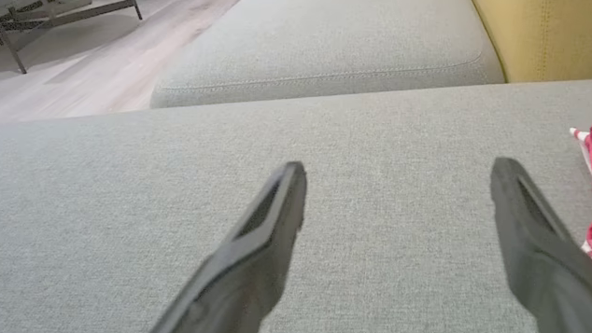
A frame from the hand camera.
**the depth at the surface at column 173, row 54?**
I'd estimate 204.3 centimetres.

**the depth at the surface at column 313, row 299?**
I'd estimate 27.8 centimetres.

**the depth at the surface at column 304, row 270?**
I'd estimate 29.6 centimetres.

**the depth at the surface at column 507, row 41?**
I'd estimate 64.0 centimetres.

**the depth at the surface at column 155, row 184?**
I'd estimate 41.7 centimetres.

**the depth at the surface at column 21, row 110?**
I'd estimate 177.4 centimetres.

